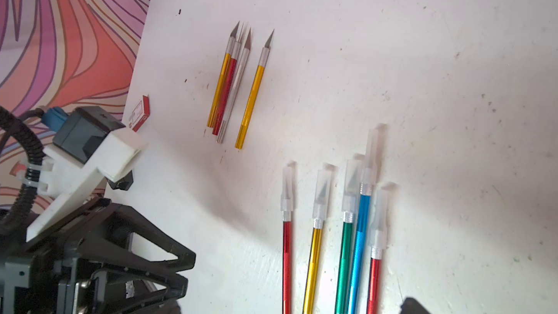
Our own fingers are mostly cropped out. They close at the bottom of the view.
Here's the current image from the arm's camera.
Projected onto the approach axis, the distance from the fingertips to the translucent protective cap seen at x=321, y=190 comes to 13.3 cm.
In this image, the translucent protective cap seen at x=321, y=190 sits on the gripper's right.
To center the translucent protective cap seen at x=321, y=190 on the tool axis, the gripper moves 2.3 cm right and 3.2 cm down.
